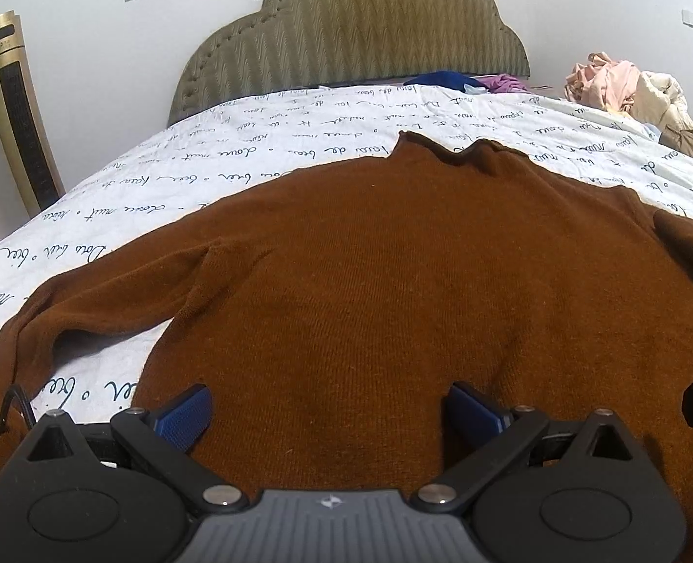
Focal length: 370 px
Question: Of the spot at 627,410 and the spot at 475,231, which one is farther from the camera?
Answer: The spot at 475,231

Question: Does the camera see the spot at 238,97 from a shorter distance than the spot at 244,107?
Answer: Nope

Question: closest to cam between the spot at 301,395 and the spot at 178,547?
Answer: The spot at 178,547

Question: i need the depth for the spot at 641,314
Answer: 6.5 inches

